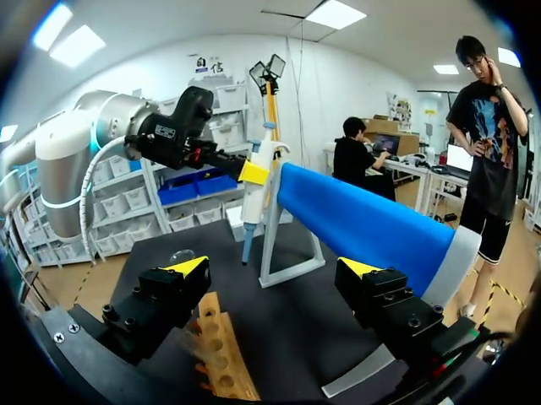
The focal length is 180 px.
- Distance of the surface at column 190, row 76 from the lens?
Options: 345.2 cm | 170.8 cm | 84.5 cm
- 170.8 cm
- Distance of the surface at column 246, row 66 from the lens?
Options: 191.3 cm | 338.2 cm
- 191.3 cm
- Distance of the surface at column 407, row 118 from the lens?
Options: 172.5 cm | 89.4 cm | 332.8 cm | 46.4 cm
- 332.8 cm
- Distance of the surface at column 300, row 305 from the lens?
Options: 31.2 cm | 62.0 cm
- 31.2 cm
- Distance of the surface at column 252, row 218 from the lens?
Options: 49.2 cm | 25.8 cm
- 25.8 cm
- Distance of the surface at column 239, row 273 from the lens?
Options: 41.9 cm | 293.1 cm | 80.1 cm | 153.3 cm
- 41.9 cm
